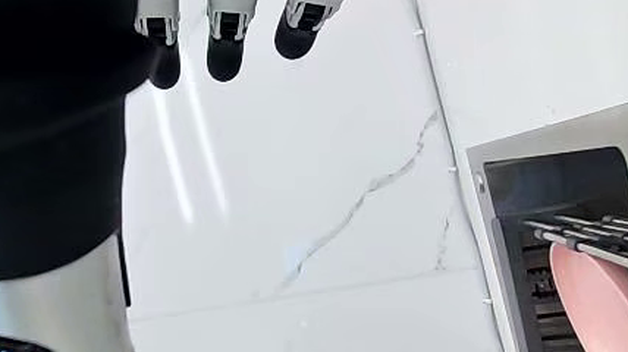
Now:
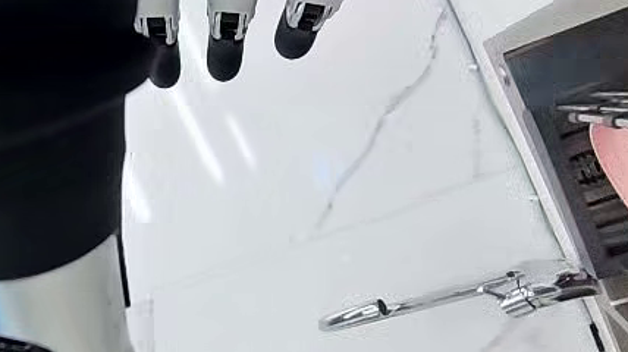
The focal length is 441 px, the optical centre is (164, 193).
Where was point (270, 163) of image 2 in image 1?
[250, 215]
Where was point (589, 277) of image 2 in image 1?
out of view
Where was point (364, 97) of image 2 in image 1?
[350, 173]
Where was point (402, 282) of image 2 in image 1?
out of view
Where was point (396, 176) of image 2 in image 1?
[366, 253]
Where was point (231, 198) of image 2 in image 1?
[205, 241]
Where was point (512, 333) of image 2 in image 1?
out of view
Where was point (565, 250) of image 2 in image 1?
out of view
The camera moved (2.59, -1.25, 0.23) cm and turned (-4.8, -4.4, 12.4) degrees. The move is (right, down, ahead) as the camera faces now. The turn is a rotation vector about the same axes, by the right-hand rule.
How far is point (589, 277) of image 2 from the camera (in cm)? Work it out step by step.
Match in image 1: out of view, so can't triangulate
Depth by eye ≈ 51.6 cm
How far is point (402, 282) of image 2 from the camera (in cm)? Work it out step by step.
Match in image 1: out of view, so can't triangulate
Depth by eye ≈ 71.8 cm
